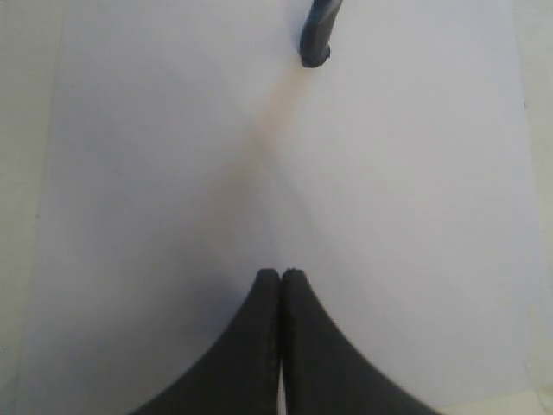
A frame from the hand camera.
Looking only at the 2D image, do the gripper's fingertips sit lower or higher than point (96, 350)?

Higher.

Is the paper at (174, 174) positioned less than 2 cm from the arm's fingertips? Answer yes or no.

No.

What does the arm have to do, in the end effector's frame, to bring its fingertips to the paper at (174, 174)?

3.4 cm to the left, then 2.9 cm up, then 2.7 cm forward.

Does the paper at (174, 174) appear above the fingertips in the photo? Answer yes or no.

Yes.

